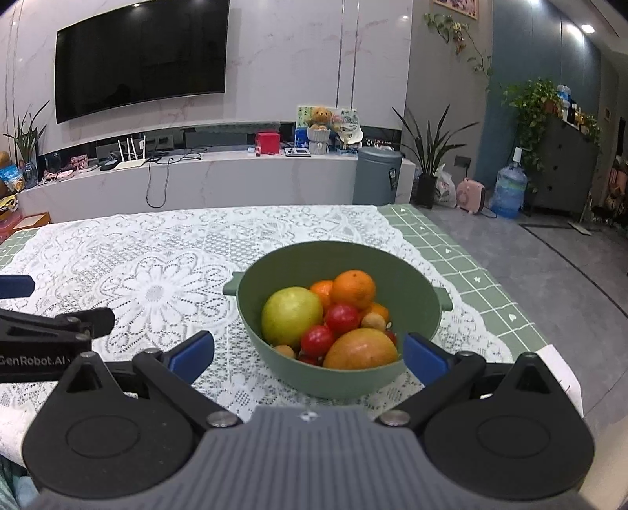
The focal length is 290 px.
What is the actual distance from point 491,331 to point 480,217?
1.924 meters

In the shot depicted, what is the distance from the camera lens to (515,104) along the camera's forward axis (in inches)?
67.08

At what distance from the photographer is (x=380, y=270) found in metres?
0.350

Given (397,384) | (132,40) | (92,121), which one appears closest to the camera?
(397,384)

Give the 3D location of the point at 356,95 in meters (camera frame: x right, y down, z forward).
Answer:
(0.308, -1.107, 1.692)

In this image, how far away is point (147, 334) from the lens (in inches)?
12.28

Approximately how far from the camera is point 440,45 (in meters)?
1.531

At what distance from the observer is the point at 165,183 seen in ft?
4.979

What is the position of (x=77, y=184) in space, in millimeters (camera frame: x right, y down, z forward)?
(-1452, -501, 1368)

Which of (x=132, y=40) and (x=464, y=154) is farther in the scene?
(x=464, y=154)

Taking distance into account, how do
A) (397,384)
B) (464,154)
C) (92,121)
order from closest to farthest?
1. (397,384)
2. (92,121)
3. (464,154)

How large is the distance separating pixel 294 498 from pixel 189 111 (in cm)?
195.4

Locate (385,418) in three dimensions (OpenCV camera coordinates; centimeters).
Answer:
(1.7, 3.4, 5.7)

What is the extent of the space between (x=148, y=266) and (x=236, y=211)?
0.256 m

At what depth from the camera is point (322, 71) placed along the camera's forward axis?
1572 mm

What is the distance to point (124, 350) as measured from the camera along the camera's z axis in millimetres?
285

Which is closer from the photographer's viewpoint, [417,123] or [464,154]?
[417,123]

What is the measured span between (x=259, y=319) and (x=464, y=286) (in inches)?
13.14

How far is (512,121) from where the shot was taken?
187.4cm

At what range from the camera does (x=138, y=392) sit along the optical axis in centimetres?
7.7

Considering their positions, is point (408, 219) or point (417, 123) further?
point (417, 123)

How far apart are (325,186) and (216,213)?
3.915 ft

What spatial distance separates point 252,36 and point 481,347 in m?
1.897
